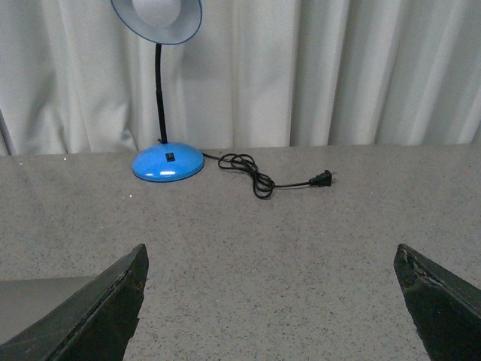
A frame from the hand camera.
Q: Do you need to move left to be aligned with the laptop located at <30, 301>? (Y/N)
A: Y
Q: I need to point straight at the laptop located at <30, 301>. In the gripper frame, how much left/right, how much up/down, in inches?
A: left 9.1, down 7.7
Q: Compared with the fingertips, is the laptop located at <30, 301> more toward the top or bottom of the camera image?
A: bottom
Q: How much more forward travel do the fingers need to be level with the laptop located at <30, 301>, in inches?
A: 5.2
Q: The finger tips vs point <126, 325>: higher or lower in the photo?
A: higher
